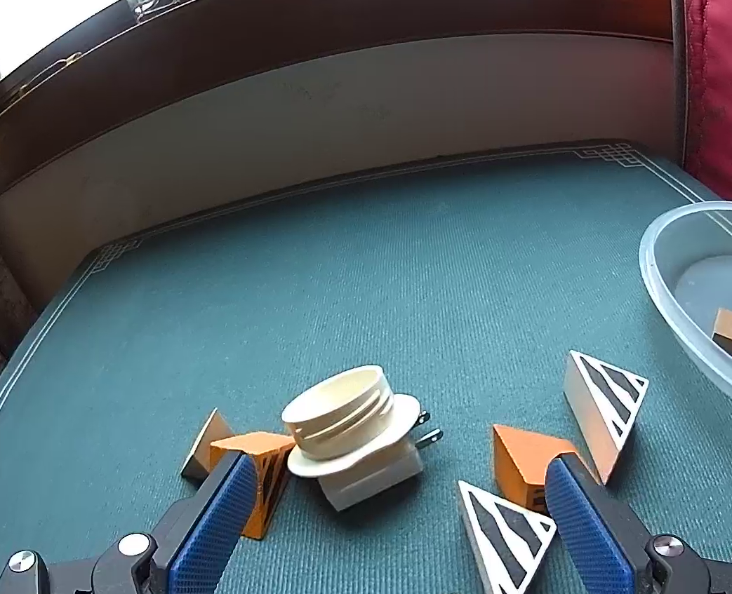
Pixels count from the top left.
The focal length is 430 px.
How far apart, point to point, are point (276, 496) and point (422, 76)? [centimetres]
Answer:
44.6
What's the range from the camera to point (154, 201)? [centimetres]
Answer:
53.2
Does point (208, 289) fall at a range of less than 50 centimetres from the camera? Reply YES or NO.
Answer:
YES
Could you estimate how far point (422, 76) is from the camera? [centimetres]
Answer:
44.6
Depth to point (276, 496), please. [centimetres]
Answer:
18.7
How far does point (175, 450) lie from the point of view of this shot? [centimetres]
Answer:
22.6
